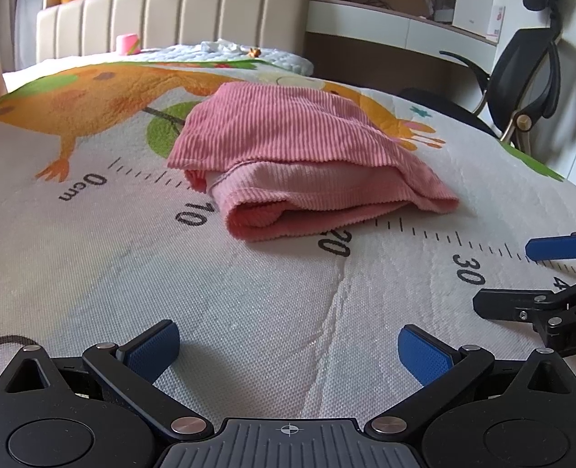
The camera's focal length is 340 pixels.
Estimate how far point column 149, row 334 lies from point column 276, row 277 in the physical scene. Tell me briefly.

Roughly 85 mm.

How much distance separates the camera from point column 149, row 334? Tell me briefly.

I'd estimate 123 mm.

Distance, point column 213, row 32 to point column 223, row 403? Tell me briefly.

Somewhere around 1529 mm.

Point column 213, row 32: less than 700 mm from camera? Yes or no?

no

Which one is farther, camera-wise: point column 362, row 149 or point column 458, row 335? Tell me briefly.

The more distant is point column 362, row 149.

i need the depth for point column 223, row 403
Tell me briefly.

Roughly 128 mm from the viewpoint.

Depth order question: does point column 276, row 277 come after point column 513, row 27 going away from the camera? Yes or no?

no

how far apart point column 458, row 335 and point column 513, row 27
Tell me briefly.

It's about 1658 mm.

